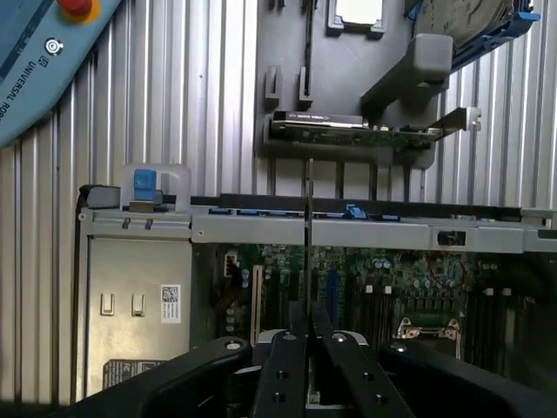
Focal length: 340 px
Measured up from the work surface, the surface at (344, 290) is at 1.6 centimetres.
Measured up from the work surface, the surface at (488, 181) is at 0.0 centimetres.
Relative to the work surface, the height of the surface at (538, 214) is 7.9 centimetres.
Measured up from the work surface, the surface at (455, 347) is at 1.6 centimetres.
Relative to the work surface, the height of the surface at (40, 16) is 3.4 centimetres.
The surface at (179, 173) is 13.3 centimetres above the work surface.
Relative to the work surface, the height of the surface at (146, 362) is 16.2 centimetres.
